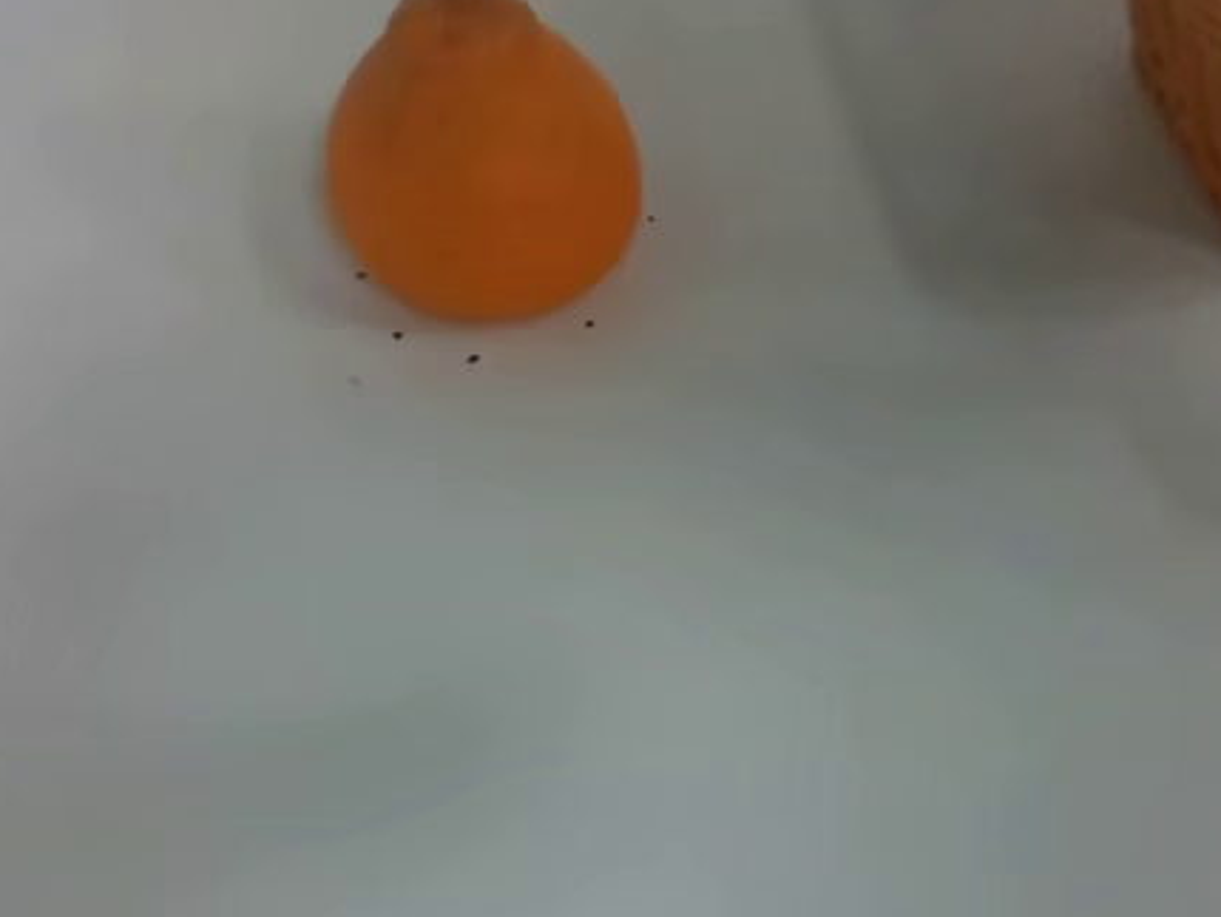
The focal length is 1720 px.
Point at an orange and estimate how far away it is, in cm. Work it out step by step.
Location: (484, 154)
Opposite edges: (362, 63), (600, 278)
Span in pixels = √((600 - 362)² + (278 - 63)²) = 321 px
Real span ≈ 8.0 cm
Distance = focal length × real span / span in pixels = 1720 × 8.0 / 321 = 42.9 cm
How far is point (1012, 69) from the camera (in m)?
0.53
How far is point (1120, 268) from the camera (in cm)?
47.9
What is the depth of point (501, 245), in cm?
44.1
